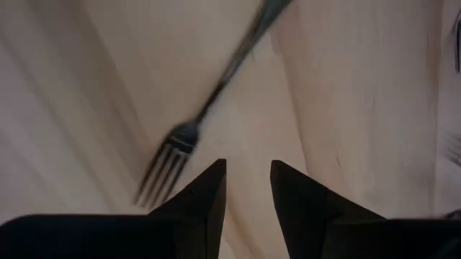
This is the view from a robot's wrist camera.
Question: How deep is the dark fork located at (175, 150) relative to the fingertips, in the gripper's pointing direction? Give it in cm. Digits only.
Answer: 6.6

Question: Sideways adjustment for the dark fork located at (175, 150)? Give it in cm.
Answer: 5.4 left

